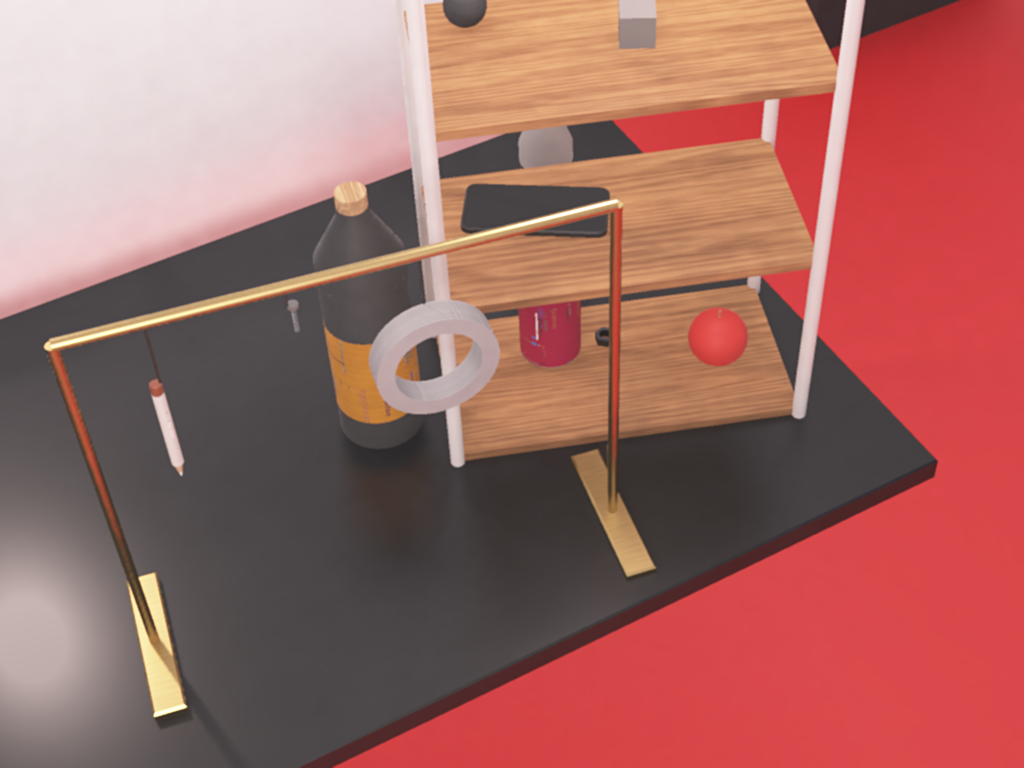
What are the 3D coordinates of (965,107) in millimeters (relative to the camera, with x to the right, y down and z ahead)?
(868, -529, 3110)

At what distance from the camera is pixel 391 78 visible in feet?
6.557

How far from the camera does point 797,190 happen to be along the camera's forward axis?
9.724 feet

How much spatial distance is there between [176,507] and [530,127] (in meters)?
0.563

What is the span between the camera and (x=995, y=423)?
2.567m

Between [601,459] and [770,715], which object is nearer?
[601,459]

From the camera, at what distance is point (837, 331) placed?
8.915 feet

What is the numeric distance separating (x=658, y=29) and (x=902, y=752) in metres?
1.159

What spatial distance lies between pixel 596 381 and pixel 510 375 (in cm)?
9.2

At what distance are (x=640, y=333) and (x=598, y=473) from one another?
20.5cm

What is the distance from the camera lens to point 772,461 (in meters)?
1.658

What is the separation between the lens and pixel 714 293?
1.813m

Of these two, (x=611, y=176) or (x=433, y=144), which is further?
(x=611, y=176)

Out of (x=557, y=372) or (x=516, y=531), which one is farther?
(x=557, y=372)

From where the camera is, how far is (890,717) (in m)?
2.216

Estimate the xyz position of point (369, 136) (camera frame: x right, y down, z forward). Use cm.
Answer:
(-17.9, -31.1, 204.2)

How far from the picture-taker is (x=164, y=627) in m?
1.532
